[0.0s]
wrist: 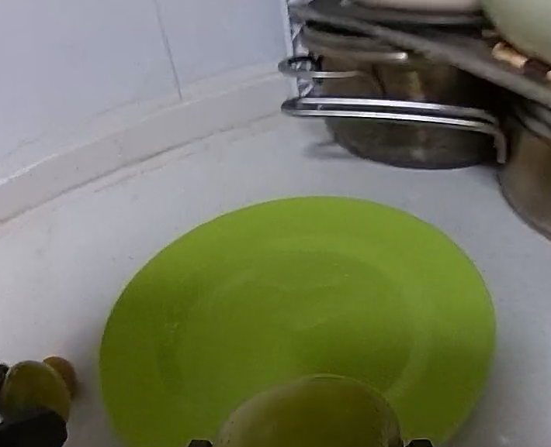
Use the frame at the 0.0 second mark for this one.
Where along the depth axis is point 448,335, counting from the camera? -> 23.3cm
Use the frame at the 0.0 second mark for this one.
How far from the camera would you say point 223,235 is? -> 33.2cm
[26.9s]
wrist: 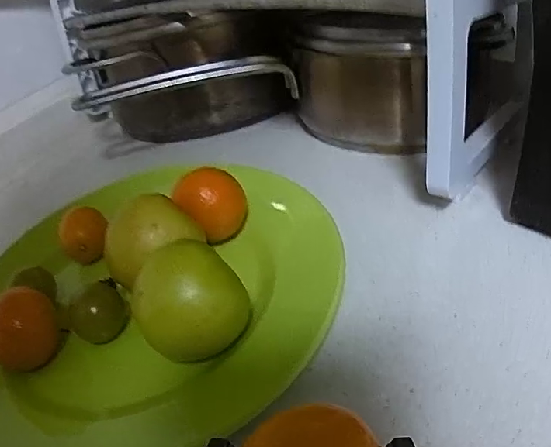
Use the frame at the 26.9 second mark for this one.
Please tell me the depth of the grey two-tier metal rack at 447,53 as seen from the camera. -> 20.8cm
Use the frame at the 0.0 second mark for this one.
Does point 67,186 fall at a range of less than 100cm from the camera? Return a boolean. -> true
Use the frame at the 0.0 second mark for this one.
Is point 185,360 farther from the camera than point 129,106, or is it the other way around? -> point 129,106
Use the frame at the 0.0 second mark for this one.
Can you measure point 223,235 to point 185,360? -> 10.0cm
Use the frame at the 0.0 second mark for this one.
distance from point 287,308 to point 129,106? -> 31.5cm
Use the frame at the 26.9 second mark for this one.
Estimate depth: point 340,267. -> 21.2cm
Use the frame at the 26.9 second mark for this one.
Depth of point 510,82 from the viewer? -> 33.5cm
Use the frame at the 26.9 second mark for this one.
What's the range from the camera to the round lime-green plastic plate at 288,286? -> 21.8cm
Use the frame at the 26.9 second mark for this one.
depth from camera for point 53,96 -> 47.4cm
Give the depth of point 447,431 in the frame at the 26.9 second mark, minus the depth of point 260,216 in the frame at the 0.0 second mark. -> -18.1cm
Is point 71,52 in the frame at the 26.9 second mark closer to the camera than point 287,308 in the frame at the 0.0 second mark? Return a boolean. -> false
